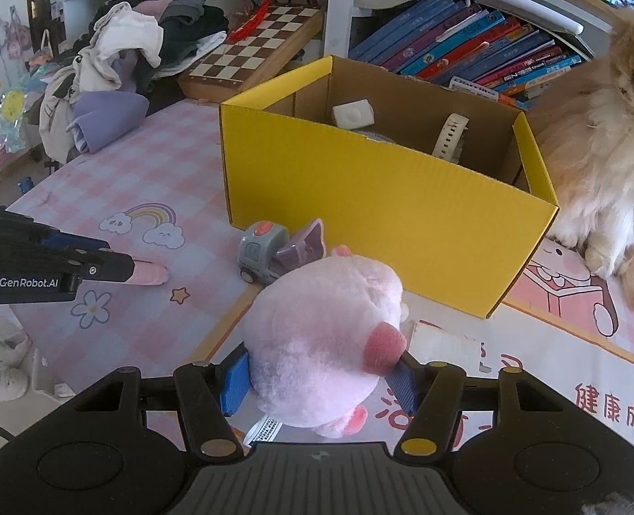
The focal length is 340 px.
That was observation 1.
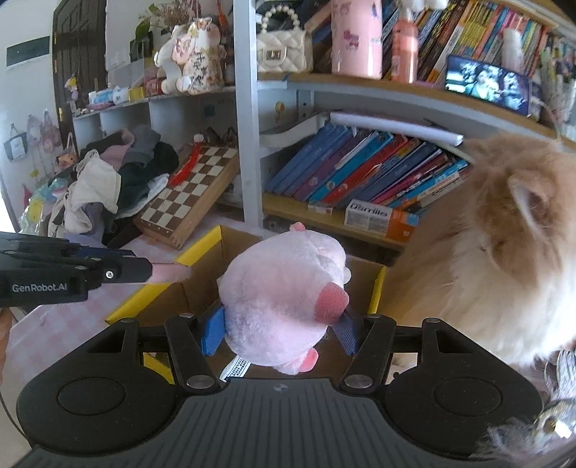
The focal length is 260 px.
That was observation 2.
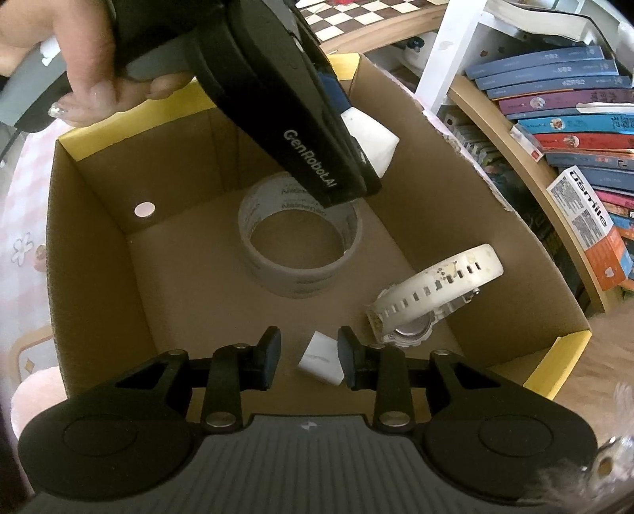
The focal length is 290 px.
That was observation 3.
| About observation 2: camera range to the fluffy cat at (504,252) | 15 cm |
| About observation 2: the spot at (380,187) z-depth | 51 cm |
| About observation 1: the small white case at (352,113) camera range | 34 cm |
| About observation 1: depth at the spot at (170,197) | 33 cm |
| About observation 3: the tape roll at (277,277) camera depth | 19 cm |
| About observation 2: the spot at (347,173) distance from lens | 53 cm |
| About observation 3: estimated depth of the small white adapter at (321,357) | 17 cm |
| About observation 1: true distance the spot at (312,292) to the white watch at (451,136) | 28 cm |
